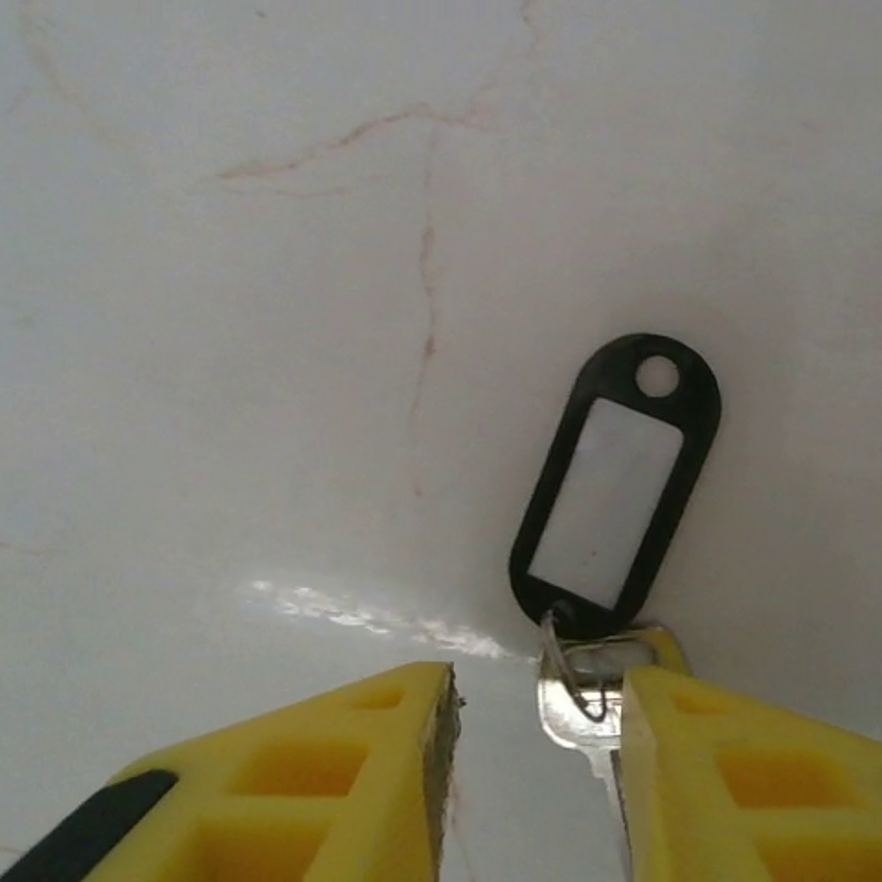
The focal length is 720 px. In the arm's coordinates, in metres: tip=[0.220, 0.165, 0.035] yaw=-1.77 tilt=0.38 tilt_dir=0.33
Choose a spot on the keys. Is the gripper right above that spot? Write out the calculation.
Keys: at (616, 482)
Where the gripper would land: (564, 636)
Error right in the picture ≈ 0.007 m
Error up in the picture ≈ 0.025 m
Picture right, in the arm's axes = (cos(yaw), sin(yaw)) = (cos(-1.77), sin(-1.77)) = (-0.198, -0.980)
Picture up, in the arm's axes = (-sin(yaw), cos(yaw)) = (0.980, -0.198)
Move = error right × picture right + error up × picture up = 0.007 × (-0.198, -0.980) + 0.025 × (0.980, -0.198) = (0.023, -0.012) m
Goal = tip + move = (0.220, 0.165) + (0.023, -0.012) = (0.243, 0.153) m
Length of the move = √(0.023² + (-0.012)²) = 0.026 m
Lined up (within 0.02 m)? 0.026 ≥ 0.02, so no
